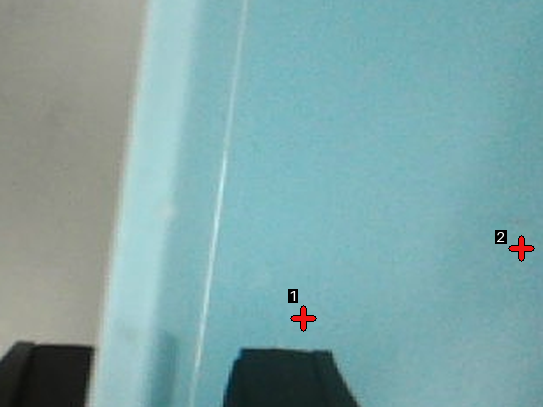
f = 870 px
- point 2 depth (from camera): 0.209 m
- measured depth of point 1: 0.212 m
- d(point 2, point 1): 0.052 m
